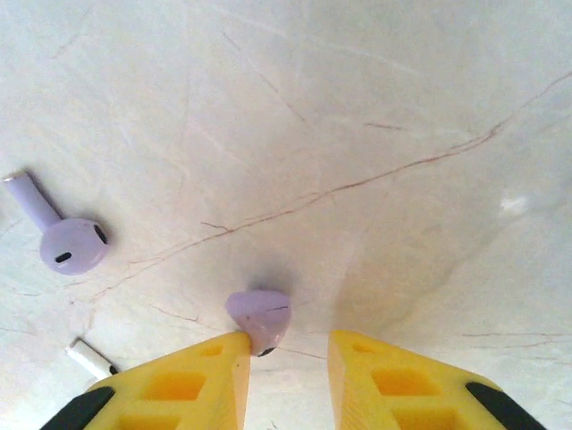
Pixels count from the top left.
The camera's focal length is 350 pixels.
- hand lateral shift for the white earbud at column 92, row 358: left 7.5 cm
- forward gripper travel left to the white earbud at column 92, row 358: 2.8 cm
